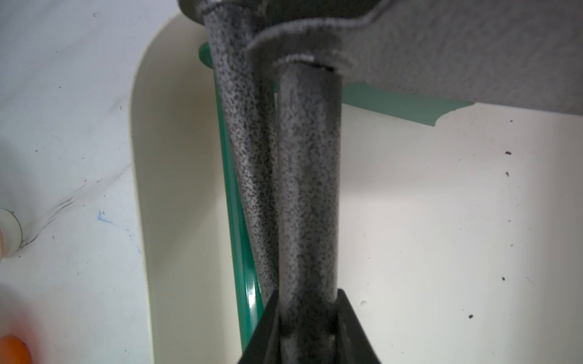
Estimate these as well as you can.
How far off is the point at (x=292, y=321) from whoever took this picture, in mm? The estimated depth of the point at (x=292, y=321) from the camera is 62mm.
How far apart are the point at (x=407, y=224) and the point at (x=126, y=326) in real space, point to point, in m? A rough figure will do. The vector from the point at (x=407, y=224) to the point at (x=126, y=326) has a length of 0.29m.
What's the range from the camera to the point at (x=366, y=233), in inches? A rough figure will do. In this image, the depth of the point at (x=366, y=233) is roughly 6in.
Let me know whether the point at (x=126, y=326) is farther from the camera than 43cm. no
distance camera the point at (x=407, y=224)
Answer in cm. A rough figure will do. The camera sees the point at (x=407, y=224) at a depth of 15cm.
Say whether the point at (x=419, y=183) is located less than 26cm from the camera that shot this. yes
